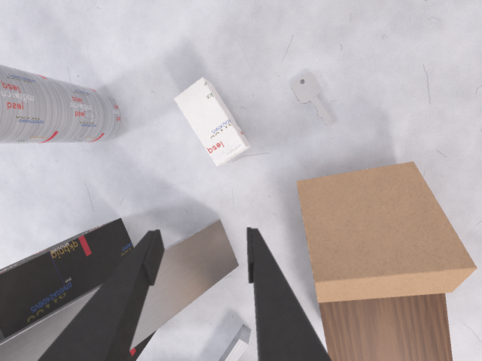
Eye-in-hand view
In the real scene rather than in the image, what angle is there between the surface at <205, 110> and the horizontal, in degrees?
0 degrees

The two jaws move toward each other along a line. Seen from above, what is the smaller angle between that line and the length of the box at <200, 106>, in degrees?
58 degrees

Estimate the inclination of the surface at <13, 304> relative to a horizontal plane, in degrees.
90 degrees

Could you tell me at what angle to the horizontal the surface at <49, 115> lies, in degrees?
90 degrees

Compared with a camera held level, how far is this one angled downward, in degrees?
77 degrees

